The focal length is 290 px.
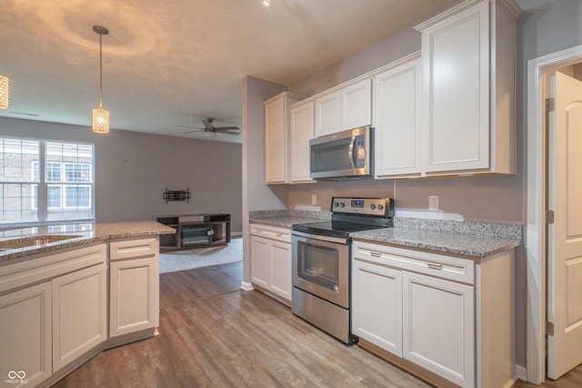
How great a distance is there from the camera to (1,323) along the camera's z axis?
5.11 feet

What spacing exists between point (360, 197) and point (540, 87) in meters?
1.64

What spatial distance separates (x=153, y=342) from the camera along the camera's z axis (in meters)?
2.43

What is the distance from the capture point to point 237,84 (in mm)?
4023

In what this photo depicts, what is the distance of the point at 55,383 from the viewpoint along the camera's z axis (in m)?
1.90

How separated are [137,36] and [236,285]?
119 inches

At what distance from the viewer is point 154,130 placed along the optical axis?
22.5 ft

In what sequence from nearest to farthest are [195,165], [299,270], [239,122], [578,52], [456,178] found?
[578,52] < [456,178] < [299,270] < [239,122] < [195,165]

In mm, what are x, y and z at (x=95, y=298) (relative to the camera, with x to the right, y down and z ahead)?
(-1447, 772, 2164)

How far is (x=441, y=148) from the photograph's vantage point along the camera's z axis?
2.02 metres

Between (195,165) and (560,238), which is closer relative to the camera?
(560,238)

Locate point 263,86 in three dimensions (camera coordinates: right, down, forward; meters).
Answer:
(-0.37, -1.42, 3.86)

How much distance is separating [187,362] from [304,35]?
9.65 feet

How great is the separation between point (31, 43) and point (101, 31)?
0.87 m

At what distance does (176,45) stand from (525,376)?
393 centimetres

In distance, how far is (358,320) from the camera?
228 centimetres

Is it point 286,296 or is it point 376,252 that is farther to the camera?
point 286,296

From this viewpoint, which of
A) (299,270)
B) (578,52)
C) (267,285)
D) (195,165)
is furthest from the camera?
(195,165)

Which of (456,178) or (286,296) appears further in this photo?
(286,296)

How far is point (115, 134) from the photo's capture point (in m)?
6.64

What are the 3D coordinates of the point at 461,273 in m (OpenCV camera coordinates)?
(0.98, 0.46, 1.67)

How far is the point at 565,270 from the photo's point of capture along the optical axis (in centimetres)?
197

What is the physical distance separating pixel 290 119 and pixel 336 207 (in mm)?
1188
